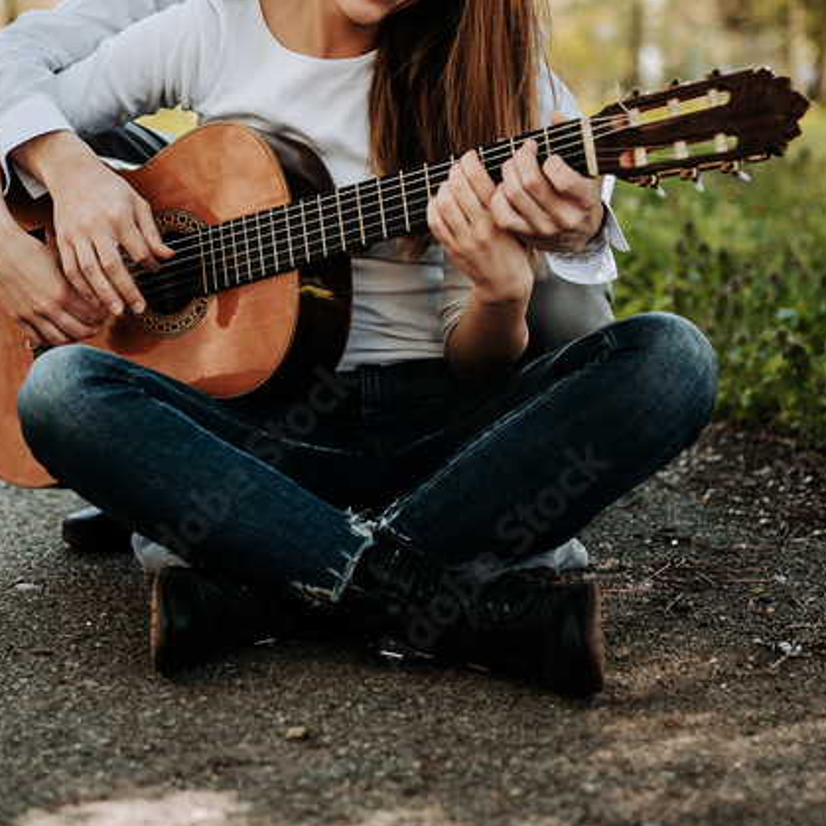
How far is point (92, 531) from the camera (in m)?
3.111
